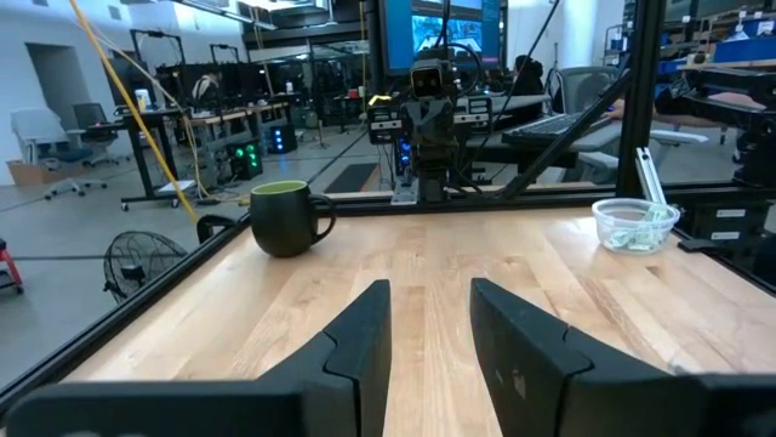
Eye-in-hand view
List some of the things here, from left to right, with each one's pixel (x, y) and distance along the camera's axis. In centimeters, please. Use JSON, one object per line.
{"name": "red stool", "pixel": [12, 278], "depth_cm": 231.9}
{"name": "cardboard box", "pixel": [23, 174], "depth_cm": 433.1}
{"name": "gray office chair", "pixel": [40, 134], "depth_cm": 426.3}
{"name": "gray office chair", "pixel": [87, 115], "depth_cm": 444.0}
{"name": "black fan", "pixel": [132, 259], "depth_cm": 165.3}
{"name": "standing desk", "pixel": [157, 120], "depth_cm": 370.4}
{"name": "standing desk", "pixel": [237, 315], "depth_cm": 46.6}
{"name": "computer tower", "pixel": [245, 160], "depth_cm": 418.5}
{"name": "black mug", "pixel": [283, 216], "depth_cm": 57.8}
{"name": "computer tower", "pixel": [283, 140], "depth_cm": 472.3}
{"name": "black keyboard", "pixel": [546, 131], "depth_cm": 98.9}
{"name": "gray office chair", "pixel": [581, 86], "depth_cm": 173.9}
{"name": "clear plastic container", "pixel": [623, 225], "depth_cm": 53.7}

